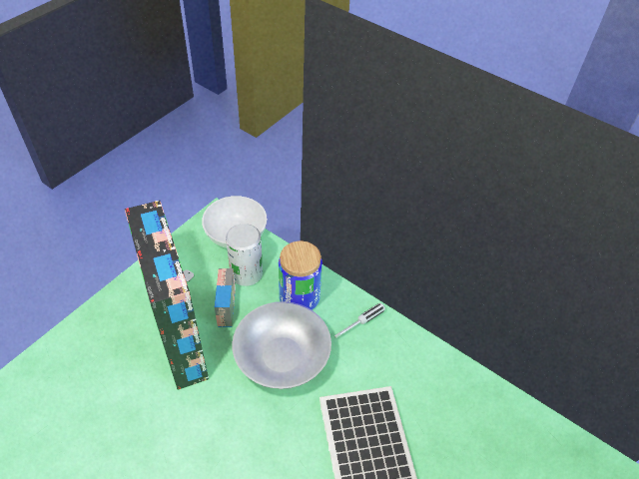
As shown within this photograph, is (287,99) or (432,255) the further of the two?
(287,99)

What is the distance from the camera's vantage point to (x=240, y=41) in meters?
2.233

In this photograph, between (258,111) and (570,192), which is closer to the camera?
(570,192)

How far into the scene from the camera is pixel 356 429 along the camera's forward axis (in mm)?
1016

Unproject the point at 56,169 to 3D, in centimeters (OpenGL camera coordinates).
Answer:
(-99.0, 26.5, -227.7)

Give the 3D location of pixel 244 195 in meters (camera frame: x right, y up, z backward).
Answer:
(-0.291, 0.171, -2.333)

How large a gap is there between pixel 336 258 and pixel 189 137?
104.5 centimetres

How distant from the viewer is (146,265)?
900 mm

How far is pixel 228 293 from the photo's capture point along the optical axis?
44.04 inches

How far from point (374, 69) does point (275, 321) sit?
1.879 ft

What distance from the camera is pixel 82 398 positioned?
1.050 metres

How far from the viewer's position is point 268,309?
114.0cm

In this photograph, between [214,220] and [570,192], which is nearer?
[570,192]

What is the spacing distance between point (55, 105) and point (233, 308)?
54.02 inches

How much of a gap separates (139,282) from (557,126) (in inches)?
33.57

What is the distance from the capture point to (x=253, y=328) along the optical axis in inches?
44.48

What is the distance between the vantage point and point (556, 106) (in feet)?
3.551
